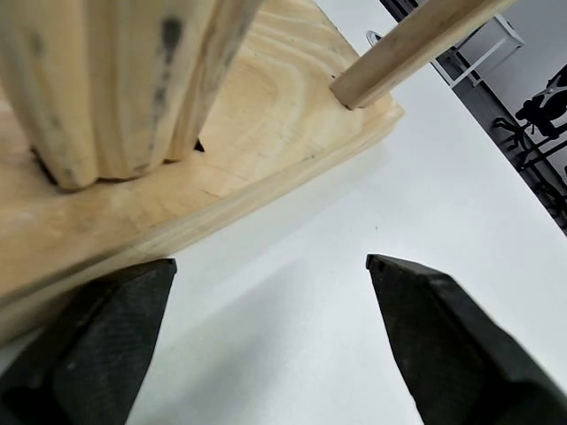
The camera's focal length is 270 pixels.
camera range to the point at (116, 240): 7.4 cm
the point at (258, 287) distance from viewpoint: 12.0 cm
farther from camera (the point at (382, 158) vs the point at (108, 118)): the point at (382, 158)
